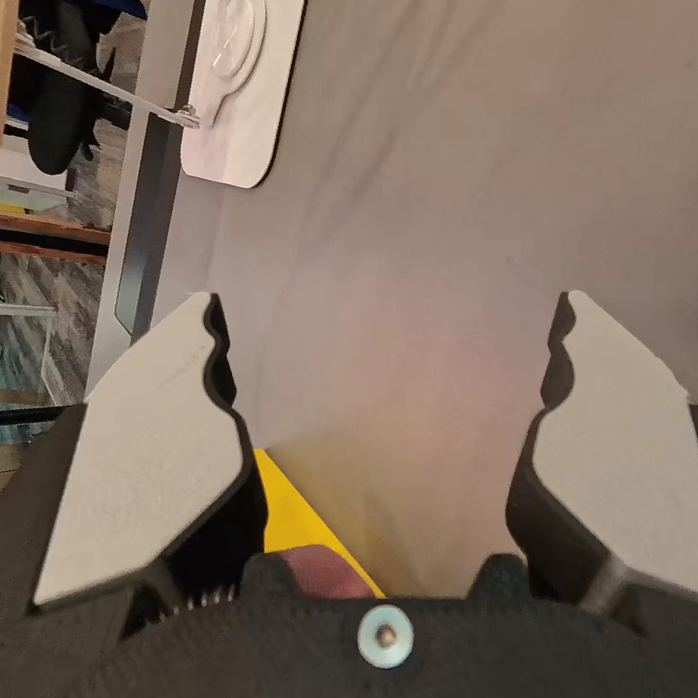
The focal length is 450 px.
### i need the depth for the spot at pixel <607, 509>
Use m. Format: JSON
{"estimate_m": 0.064}

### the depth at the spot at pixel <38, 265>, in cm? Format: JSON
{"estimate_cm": 444.5}

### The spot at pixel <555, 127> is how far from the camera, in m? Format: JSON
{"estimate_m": 0.179}

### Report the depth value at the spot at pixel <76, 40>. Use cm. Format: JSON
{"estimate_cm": 139.2}

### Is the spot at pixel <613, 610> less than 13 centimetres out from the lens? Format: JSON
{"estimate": true}

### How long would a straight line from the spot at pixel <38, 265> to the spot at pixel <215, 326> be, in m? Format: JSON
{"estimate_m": 5.217}

